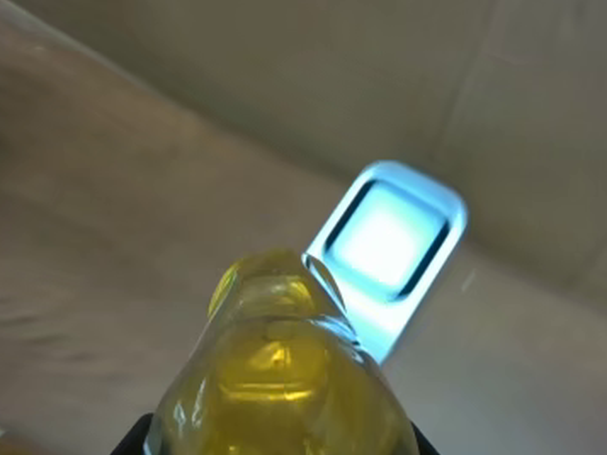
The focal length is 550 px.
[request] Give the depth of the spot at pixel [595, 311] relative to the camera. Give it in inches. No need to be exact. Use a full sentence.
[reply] From the viewpoint of this photo, the spot at pixel [595, 311] is 18 in away.
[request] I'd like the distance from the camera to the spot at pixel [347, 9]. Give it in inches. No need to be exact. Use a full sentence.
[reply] The depth of the spot at pixel [347, 9] is 16 in.
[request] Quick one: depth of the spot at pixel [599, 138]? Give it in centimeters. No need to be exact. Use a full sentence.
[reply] The spot at pixel [599, 138] lies at roughly 36 cm from the camera.
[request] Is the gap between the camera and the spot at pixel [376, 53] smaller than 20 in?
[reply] Yes.
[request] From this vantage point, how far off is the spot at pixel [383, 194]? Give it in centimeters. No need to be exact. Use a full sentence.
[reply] The range from the camera to the spot at pixel [383, 194] is 41 cm.
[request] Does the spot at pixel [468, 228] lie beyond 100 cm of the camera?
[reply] No.
